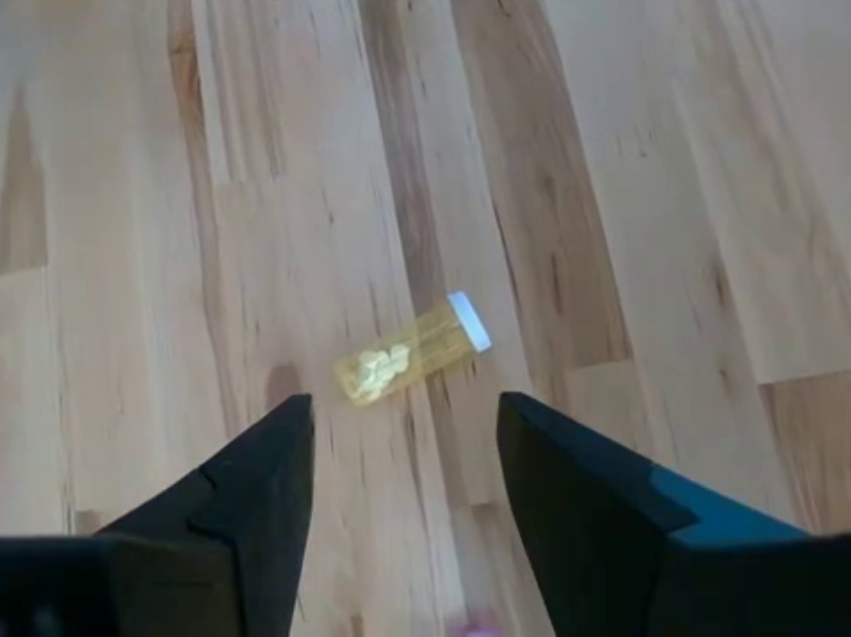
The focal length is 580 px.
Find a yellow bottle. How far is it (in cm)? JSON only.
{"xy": [445, 337], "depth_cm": 25.1}
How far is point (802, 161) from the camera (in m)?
0.236
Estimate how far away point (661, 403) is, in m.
0.234
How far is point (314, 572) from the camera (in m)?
0.250
